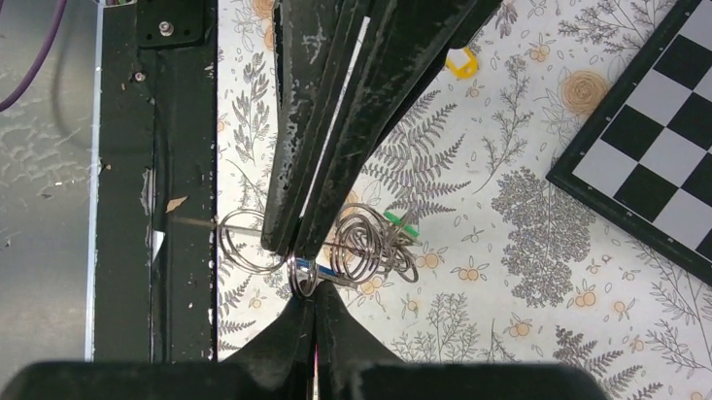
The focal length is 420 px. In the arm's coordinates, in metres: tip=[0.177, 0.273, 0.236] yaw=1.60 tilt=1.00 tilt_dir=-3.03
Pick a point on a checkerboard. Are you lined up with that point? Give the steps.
Checkerboard: pixel (642, 162)
Where the gripper would land, going straight down: (354, 288)
Offset right in the picture ≈ 0.234 m
Offset up in the picture ≈ 0.097 m
Picture right, in the arm's axes = (cos(yaw), sin(yaw)) = (cos(1.60), sin(1.60)) = (-0.029, 1.000)
Picture up, in the arm's axes = (-sin(yaw), cos(yaw)) = (-1.000, -0.029)
Move = offset right × picture right + offset up × picture up = 0.234 × (-0.029, 1.000) + 0.097 × (-1.000, -0.029) = (-0.104, 0.231) m
Target = tip + move = (0.177, 0.273) + (-0.104, 0.231) = (0.073, 0.504) m
Distance to move = √((-0.104)² + 0.231²) = 0.253 m
Lined up (within 0.02 m)? 0.253 ≥ 0.02, so no
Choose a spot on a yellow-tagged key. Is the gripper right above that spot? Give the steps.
Yellow-tagged key: pixel (461, 63)
Where the gripper would land, going straight down: (354, 288)
Offset right in the picture ≈ 0.101 m
Offset up in the picture ≈ 0.200 m
Picture right, in the arm's axes = (cos(yaw), sin(yaw)) = (cos(1.60), sin(1.60)) = (-0.029, 1.000)
Picture up, in the arm's axes = (-sin(yaw), cos(yaw)) = (-1.000, -0.029)
Move = offset right × picture right + offset up × picture up = 0.101 × (-0.029, 1.000) + 0.200 × (-1.000, -0.029) = (-0.203, 0.095) m
Target = tip + move = (0.177, 0.273) + (-0.203, 0.095) = (-0.026, 0.368) m
Distance to move = √((-0.203)² + 0.095²) = 0.224 m
Lined up (within 0.02 m)? 0.224 ≥ 0.02, so no
